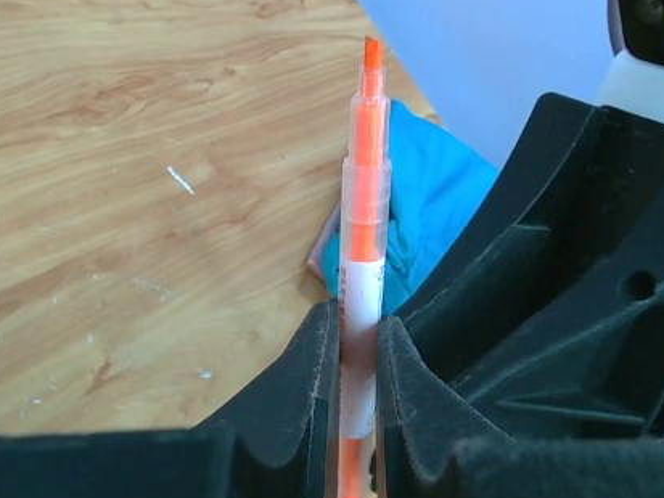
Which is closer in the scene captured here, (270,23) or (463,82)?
(270,23)

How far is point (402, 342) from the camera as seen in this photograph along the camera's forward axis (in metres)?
0.118

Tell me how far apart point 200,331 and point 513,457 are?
1.304 ft

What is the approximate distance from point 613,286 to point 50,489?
0.148 metres

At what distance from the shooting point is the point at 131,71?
47.8cm

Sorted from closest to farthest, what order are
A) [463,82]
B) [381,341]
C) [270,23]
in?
[381,341]
[270,23]
[463,82]

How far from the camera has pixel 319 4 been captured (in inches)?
26.99

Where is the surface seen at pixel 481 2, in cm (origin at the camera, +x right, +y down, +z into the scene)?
(17.3, -28.6, 71.6)

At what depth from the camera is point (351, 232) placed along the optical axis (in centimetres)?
13.1

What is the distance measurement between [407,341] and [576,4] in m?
0.659

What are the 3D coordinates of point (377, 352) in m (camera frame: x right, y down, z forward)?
(0.008, 0.019, 0.113)

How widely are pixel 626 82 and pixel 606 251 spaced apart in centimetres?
5.6

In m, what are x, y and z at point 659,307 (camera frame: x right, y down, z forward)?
(0.087, 0.016, 0.162)

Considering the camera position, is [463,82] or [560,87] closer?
[560,87]

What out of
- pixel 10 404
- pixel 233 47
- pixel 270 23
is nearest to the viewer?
pixel 10 404

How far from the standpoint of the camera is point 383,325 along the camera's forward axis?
0.130 metres

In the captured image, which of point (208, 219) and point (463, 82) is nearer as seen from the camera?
point (208, 219)

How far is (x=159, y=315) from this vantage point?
40.4 centimetres

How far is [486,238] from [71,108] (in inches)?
13.64

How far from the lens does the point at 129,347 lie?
382 mm

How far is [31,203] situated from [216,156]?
149 mm

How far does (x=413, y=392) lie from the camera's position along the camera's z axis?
9.4 centimetres

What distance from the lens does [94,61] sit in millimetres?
460
